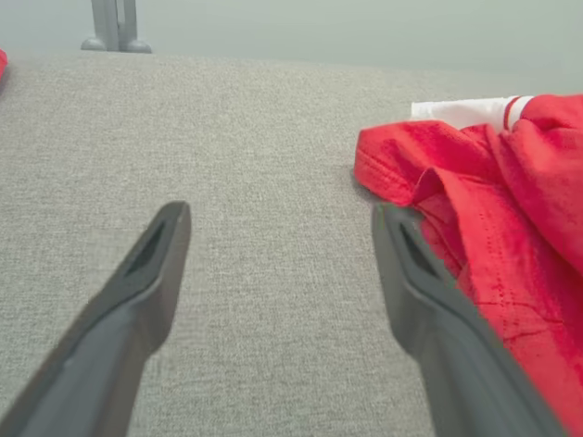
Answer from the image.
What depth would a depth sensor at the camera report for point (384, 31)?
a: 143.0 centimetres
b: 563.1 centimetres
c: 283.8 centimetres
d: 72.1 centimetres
d
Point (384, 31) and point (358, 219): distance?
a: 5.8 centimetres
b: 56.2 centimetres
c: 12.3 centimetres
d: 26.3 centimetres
b
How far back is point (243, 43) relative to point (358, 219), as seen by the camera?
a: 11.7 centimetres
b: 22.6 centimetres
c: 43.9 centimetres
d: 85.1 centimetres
c
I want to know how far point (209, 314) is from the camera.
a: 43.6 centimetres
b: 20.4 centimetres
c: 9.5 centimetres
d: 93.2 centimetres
b
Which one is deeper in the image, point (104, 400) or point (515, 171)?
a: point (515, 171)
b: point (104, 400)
a
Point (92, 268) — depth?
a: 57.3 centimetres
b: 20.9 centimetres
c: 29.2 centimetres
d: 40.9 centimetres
b
